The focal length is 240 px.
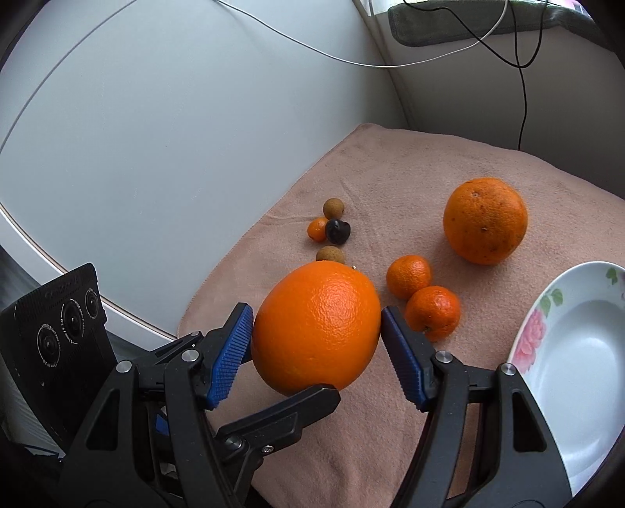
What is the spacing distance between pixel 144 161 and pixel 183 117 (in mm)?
68

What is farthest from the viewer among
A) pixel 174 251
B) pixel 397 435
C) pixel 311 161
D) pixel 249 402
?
pixel 311 161

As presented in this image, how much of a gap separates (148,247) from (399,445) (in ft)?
1.08

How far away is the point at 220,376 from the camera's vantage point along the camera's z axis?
0.07 metres

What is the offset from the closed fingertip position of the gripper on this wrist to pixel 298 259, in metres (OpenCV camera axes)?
(-0.019, -0.022, 0.141)

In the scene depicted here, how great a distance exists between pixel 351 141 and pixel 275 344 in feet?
1.16

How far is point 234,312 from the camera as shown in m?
0.10

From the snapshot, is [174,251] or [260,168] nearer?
[174,251]

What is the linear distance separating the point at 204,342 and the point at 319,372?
0.05 metres

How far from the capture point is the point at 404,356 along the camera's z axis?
0.263ft

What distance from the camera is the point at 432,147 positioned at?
272 mm

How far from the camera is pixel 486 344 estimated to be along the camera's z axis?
0.13 metres

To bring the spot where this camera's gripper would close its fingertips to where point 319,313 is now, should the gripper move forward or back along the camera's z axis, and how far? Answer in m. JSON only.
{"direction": "back", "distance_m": 0.033}

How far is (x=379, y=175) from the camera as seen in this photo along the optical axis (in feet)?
0.95

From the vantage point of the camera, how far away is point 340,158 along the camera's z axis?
0.35m

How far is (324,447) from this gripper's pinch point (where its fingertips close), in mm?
116

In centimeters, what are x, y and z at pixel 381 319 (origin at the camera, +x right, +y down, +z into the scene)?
(3.3, 3.5, 11.0)

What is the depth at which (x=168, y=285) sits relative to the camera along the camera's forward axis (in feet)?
0.94

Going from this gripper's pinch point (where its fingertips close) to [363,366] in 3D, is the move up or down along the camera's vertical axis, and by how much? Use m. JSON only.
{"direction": "down", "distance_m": 0.019}

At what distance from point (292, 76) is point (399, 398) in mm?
390

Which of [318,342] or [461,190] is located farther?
[461,190]

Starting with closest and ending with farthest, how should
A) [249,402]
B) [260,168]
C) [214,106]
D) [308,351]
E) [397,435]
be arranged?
[308,351]
[397,435]
[249,402]
[214,106]
[260,168]

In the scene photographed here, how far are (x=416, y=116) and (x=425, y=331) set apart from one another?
18.23 inches

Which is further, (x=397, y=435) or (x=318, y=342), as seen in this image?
(x=397, y=435)

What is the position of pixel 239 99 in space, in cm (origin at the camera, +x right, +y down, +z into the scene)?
(-9.5, -18.6, 25.4)

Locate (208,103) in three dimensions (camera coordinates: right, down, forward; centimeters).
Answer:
(-12.8, -17.3, 23.3)

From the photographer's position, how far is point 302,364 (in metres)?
0.09
